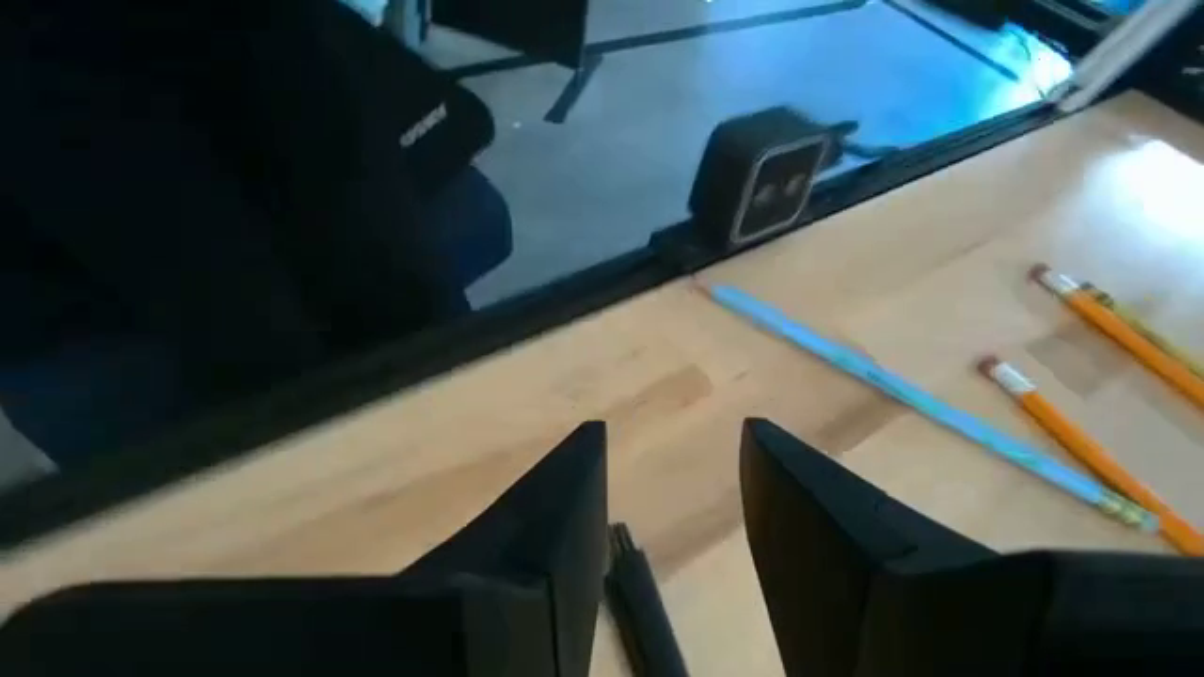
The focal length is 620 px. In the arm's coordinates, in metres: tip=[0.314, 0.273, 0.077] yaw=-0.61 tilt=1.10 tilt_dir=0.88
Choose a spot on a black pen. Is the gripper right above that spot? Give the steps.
Black pen: pixel (642, 612)
Going straight down, the gripper lands at: (602, 603)
Error right in the picture: about 0.010 m
Error up in the picture: about -0.003 m
Picture right, in the arm's axes = (cos(yaw), sin(yaw)) = (cos(-0.61), sin(-0.61)) = (0.820, -0.573)
Picture up, in the arm's axes = (-sin(yaw), cos(yaw)) = (0.573, 0.820)
Move = error right * picture right + error up * picture up = 0.010 * (0.820, -0.573) + (-0.003) * (0.573, 0.820) = (0.006, -0.008) m
Goal = tip + move = (0.314, 0.273) + (0.006, -0.008) = (0.320, 0.265) m
Length of the move = sqrt(0.006^2 + (-0.008)^2) = 0.010 m
Lined up (within 0.02 m)? 0.010 < 0.02, so yes
